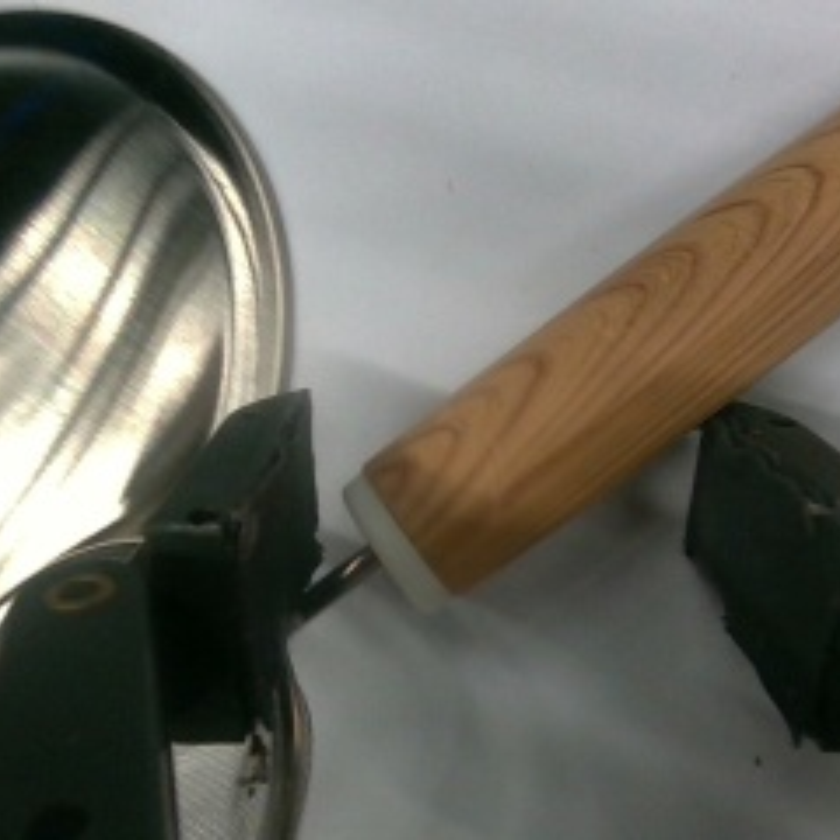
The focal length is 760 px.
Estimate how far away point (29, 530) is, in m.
0.125
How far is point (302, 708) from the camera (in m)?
0.116
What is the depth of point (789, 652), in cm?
7.3
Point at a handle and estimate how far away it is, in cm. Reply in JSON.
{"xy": [754, 274], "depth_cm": 9.8}
